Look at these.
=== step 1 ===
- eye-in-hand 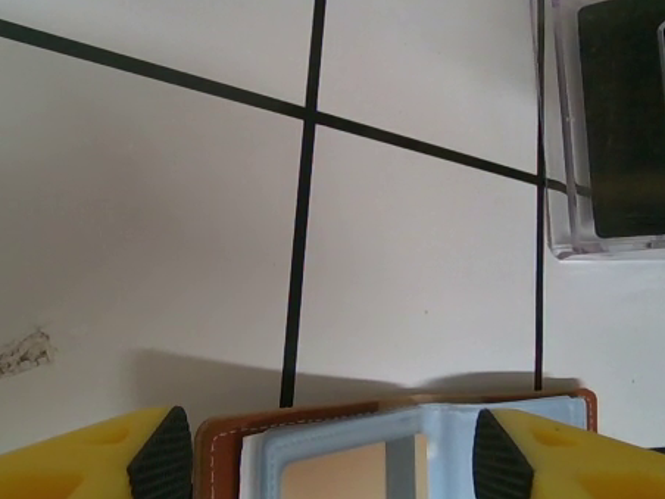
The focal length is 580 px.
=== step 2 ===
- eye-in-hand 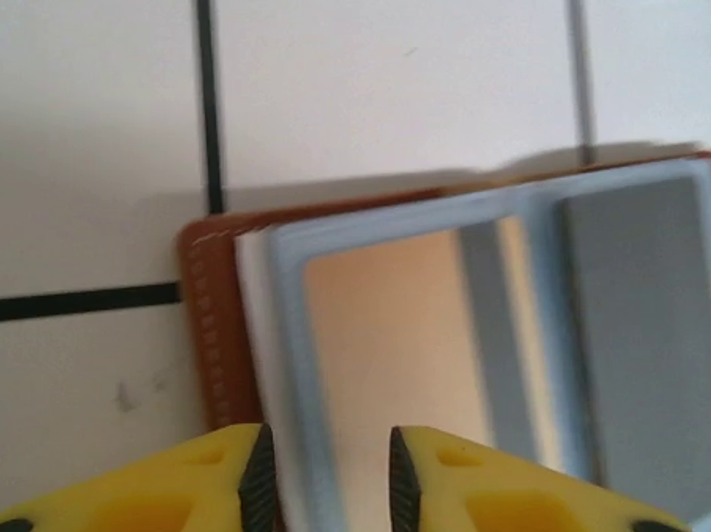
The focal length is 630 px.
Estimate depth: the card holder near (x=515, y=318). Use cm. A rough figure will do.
~14 cm
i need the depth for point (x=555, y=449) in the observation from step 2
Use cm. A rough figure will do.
~14 cm
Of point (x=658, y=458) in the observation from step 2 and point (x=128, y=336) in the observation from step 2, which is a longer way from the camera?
Point (x=658, y=458) in the observation from step 2
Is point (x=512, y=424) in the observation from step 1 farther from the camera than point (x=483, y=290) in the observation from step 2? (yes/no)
No
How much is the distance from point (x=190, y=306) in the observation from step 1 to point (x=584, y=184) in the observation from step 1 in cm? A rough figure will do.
~16 cm
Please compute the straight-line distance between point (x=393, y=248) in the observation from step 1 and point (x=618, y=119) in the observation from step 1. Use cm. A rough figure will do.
~10 cm
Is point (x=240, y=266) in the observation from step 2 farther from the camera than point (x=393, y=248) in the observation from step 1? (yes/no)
No
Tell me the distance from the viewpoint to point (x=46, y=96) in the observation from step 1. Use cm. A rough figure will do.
~13 cm
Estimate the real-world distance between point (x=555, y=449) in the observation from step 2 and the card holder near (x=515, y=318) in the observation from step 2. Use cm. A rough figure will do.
~3 cm
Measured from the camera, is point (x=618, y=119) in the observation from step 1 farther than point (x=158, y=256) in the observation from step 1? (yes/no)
Yes
